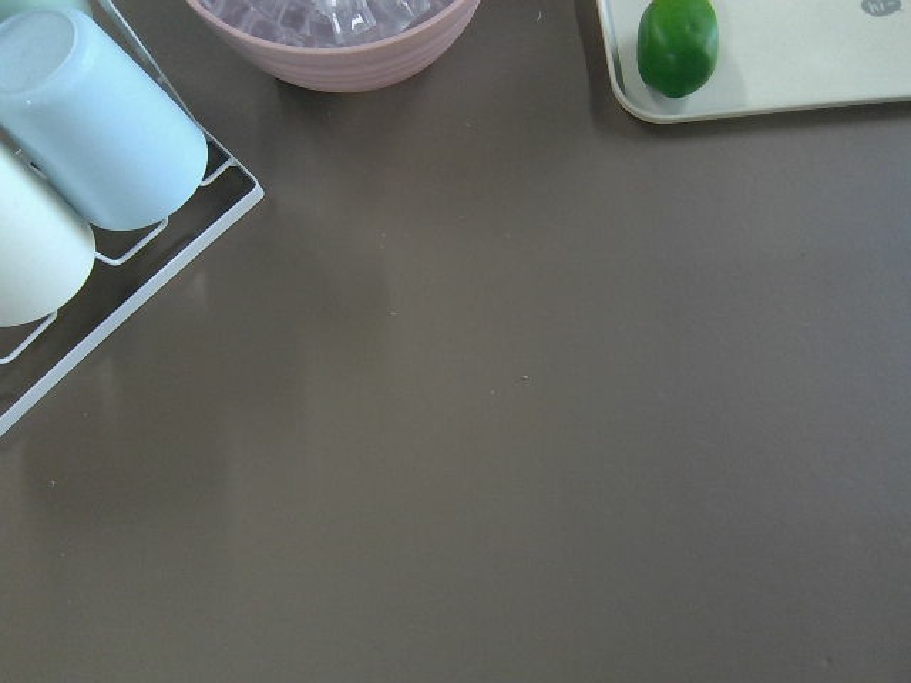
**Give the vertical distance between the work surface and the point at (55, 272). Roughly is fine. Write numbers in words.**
One hundred one millimetres.

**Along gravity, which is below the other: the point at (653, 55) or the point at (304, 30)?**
The point at (653, 55).

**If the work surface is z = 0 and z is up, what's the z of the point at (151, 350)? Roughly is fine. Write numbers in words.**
Zero millimetres.

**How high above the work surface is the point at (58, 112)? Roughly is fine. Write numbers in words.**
One hundred fifty-two millimetres.

